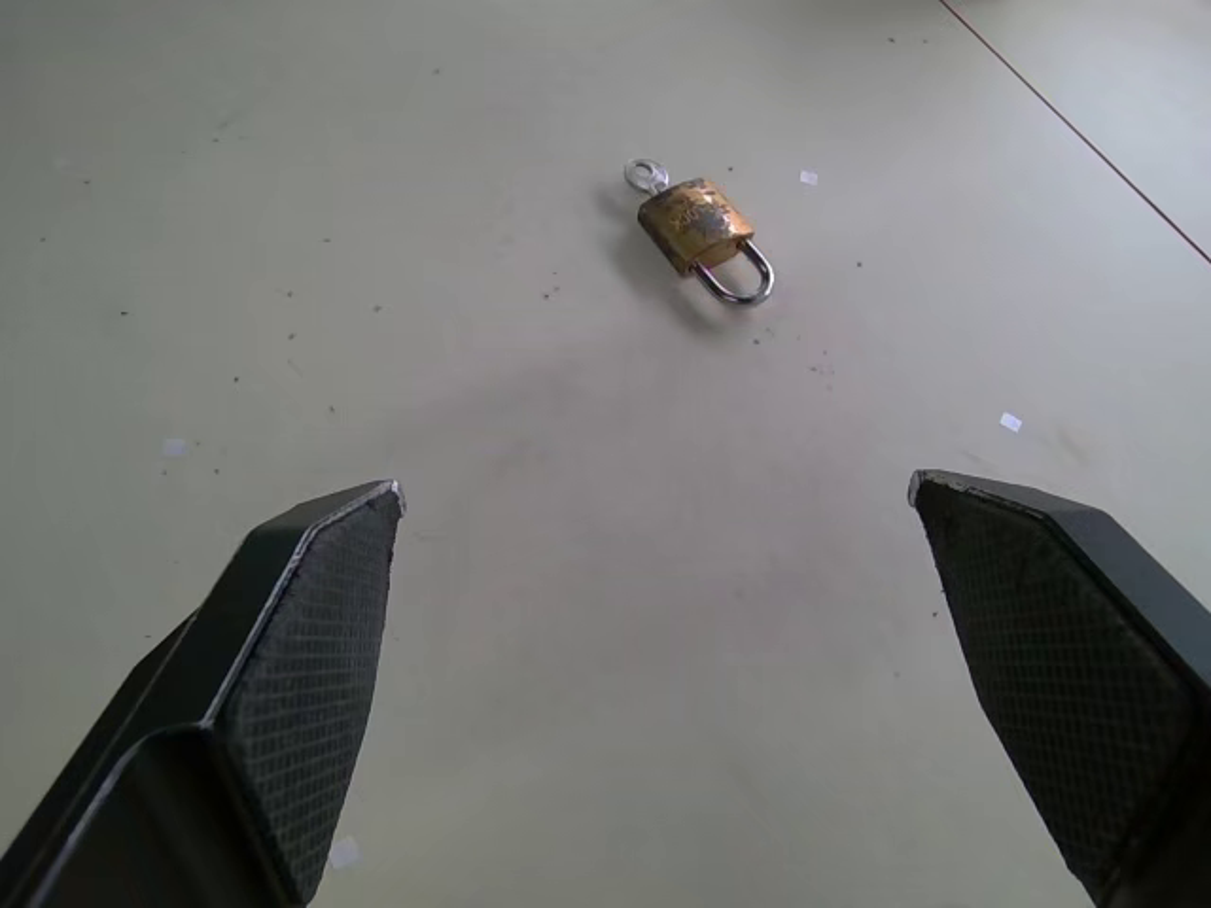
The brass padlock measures 0.9 inches across.
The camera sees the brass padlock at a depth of 7.9 inches.
